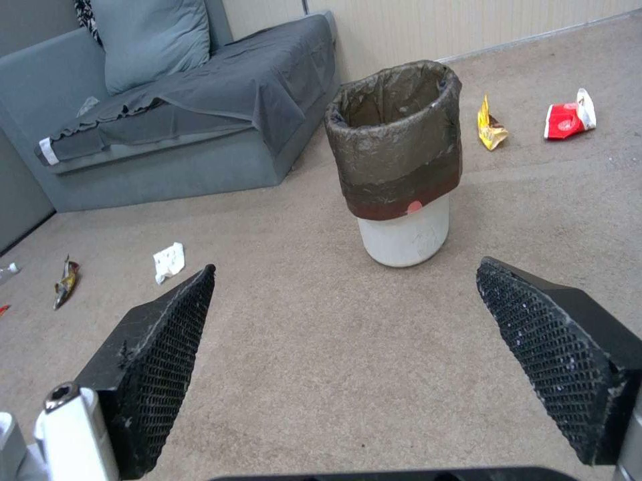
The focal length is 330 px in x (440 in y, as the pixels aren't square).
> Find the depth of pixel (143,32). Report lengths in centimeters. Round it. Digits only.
147
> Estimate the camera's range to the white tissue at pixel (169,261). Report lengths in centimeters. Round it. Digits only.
99
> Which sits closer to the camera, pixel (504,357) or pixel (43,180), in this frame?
pixel (504,357)
